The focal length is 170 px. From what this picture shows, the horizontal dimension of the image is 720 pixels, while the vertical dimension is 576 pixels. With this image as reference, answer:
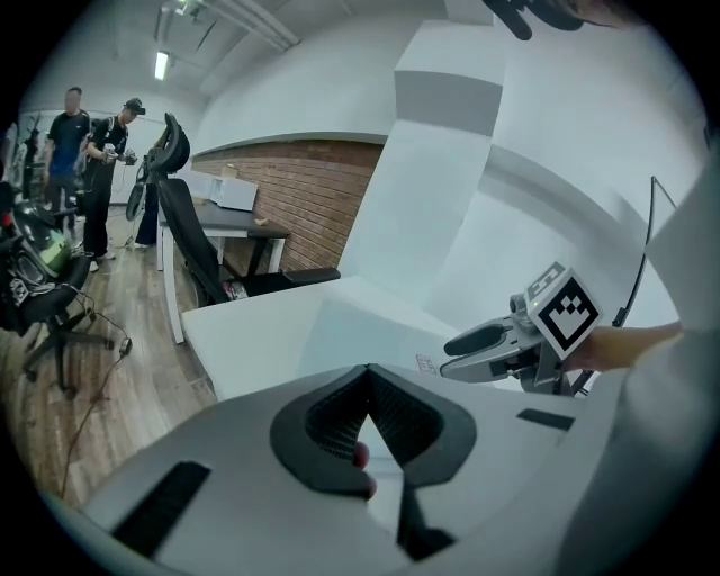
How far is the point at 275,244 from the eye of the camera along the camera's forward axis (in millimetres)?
1143

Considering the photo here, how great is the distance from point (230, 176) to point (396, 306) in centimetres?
183.3

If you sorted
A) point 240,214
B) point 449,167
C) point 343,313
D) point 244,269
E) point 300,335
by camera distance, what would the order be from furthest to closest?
point 244,269 > point 240,214 > point 449,167 > point 343,313 > point 300,335

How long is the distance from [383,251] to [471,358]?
557 millimetres

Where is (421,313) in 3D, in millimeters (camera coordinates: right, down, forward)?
(217, 107, 607)

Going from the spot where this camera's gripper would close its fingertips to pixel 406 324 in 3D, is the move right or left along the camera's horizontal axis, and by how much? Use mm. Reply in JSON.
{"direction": "right", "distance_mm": 118}

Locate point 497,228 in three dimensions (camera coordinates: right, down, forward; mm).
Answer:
(592, -245, 609)

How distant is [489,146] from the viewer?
0.428m

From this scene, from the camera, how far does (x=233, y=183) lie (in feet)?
3.435

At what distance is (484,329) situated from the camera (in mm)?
222

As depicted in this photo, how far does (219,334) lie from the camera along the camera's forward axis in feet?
0.633

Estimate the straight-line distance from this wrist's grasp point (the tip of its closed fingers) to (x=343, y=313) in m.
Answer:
0.290

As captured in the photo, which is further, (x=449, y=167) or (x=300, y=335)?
(x=449, y=167)

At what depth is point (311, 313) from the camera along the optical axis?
341mm

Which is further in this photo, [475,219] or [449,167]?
[475,219]

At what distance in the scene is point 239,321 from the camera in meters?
0.233

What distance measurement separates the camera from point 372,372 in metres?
0.097

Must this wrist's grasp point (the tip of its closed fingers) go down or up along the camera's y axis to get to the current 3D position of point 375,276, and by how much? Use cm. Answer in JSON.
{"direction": "up", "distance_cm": 8.9}

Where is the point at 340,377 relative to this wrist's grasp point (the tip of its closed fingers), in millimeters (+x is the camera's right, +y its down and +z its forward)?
(-21, 0, -20)

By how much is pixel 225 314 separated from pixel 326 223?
0.887 m

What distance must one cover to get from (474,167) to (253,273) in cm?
125.2

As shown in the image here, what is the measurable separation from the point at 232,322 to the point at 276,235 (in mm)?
906

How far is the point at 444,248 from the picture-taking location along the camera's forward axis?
1.867 feet

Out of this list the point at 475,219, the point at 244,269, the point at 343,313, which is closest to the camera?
the point at 343,313

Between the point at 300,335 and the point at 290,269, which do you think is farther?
the point at 290,269

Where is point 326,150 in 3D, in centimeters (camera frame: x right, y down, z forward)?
(-24.0, -89.1, 93.4)

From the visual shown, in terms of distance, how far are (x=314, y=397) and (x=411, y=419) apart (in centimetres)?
4.7
